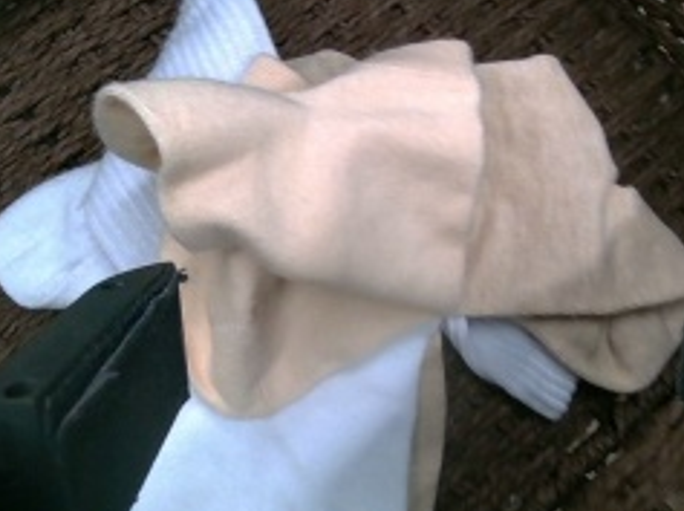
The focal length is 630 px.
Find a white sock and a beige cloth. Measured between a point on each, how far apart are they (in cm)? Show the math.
White sock: pixel (506, 356), depth ≈ 19.8 cm
Beige cloth: pixel (391, 194), depth ≈ 15.3 cm
Difference across the image ≈ 6.0 cm
Depth difference = 19.8 - 15.3 = 4.5 cm
Straight-line distance = √(difference across the image² + depth difference²) = √(6.0² + 4.5²) = 7.5 cm
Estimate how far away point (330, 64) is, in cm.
19.1
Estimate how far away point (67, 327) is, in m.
0.08
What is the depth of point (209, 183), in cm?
13.4
